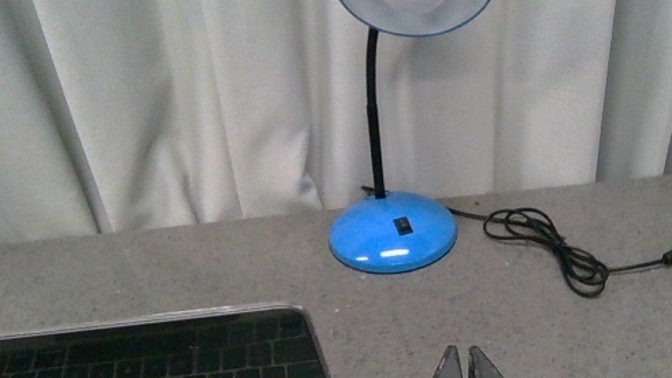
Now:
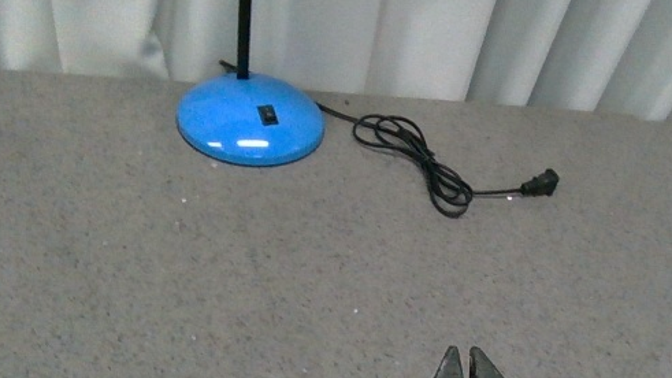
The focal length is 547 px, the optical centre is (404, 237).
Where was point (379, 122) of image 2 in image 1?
[508, 216]
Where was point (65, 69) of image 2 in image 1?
[244, 215]
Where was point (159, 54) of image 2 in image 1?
[313, 190]
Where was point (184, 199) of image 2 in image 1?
[336, 309]
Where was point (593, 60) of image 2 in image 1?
out of view
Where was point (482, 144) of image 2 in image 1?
[618, 221]
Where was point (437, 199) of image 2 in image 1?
[572, 281]
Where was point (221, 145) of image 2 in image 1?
[366, 259]
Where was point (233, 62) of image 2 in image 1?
[371, 185]
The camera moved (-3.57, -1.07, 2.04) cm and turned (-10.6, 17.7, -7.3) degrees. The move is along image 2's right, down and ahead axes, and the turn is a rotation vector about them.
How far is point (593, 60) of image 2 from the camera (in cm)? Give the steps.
Same point in image 1: out of view, so can't triangulate
Depth ≈ 68.6 cm
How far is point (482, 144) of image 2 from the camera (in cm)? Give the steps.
Same point in image 1: (618, 221)
Lens distortion: small
With the camera's turn undone = (618, 221) rotated by (10.6, -17.7, 7.3) degrees = (448, 138)
Shift in x = 448 - 482 = -34 px
Pixels from centre = 448 - 404 = 44 px
Depth = (focal length × move right - pixels from centre × move ahead) / shift = (547 × (-3.57) - 44 × 2.04) / (-34) = (-1952.79 - 89.76) / (-34) = -2042.55 / (-34) = 60.1 cm
